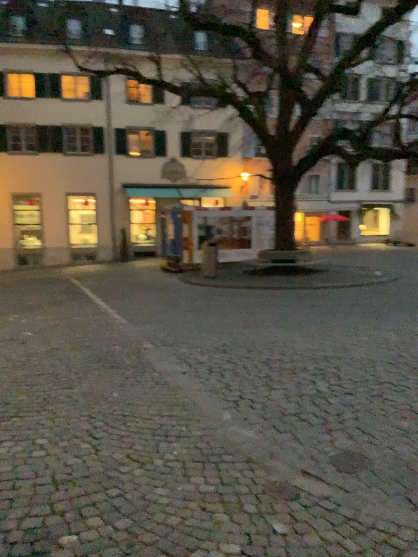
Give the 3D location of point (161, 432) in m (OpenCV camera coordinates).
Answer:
(-0.36, 1.23, 3.54)

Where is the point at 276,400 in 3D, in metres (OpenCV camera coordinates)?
(0.62, 1.16, 4.22)

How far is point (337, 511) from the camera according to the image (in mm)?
2607

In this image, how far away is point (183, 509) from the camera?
100.0 inches

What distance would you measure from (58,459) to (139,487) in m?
0.66

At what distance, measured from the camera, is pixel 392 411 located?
12.7ft

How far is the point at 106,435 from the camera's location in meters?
3.45

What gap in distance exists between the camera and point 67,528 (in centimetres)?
231

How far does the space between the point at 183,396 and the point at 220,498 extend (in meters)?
1.71

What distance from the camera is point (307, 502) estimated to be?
8.80 ft

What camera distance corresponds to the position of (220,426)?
3699mm

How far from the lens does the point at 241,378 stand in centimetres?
481

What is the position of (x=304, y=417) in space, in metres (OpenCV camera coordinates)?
(0.80, 1.20, 3.83)

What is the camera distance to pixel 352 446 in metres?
3.33
